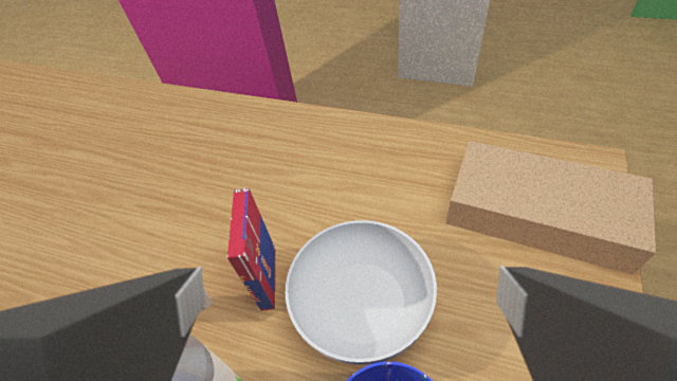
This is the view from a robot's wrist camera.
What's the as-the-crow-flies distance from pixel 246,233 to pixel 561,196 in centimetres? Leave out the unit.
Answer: 33
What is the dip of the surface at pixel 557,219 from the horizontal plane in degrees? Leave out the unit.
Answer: 0
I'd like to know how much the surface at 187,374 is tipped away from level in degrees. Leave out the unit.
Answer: 58
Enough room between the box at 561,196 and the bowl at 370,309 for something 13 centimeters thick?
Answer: no
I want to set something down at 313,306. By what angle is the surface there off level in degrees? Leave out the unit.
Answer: 38
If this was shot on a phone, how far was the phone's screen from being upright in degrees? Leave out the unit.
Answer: 51
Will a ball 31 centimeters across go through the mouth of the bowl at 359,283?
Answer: no
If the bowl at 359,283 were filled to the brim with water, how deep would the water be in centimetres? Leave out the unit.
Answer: 4
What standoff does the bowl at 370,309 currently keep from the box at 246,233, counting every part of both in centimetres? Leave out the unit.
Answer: 2
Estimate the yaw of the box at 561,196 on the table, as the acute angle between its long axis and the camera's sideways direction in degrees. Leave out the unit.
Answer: 23
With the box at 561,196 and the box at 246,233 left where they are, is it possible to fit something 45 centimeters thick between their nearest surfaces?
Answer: no
